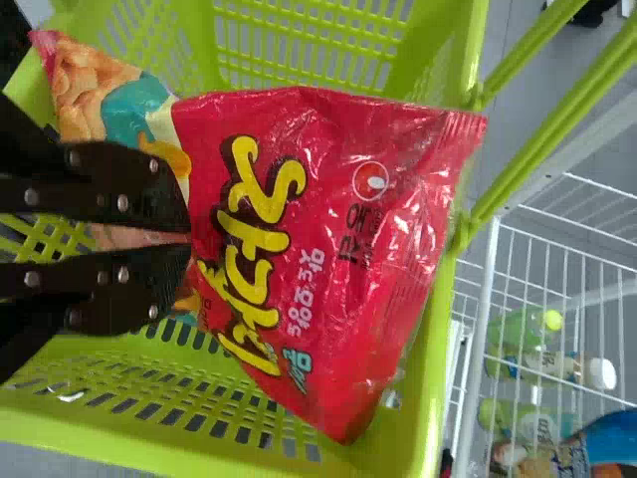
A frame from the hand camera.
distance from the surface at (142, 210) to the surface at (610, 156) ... 6.0 feet
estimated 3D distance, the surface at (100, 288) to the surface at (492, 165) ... 5.0 feet
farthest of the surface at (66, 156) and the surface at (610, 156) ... The surface at (610, 156)
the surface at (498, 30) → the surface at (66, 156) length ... 6.4 feet
